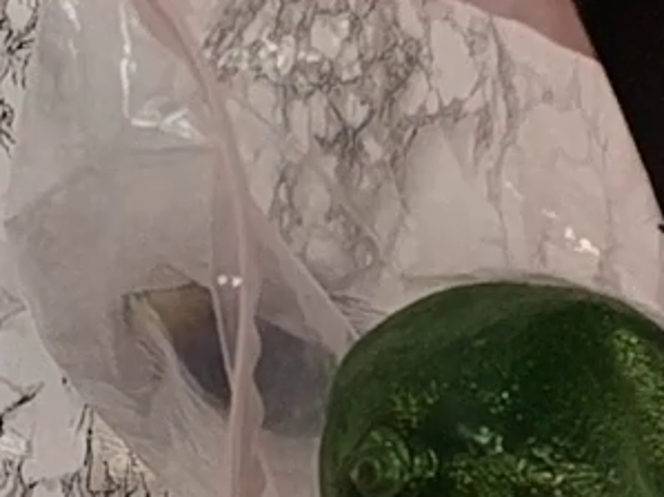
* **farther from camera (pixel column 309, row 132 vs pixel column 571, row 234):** Pixel column 571, row 234.
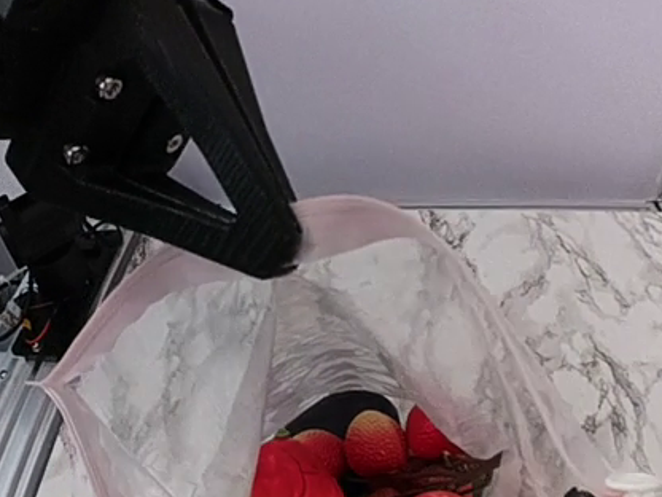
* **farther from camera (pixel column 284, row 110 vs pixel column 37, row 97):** Pixel column 284, row 110.
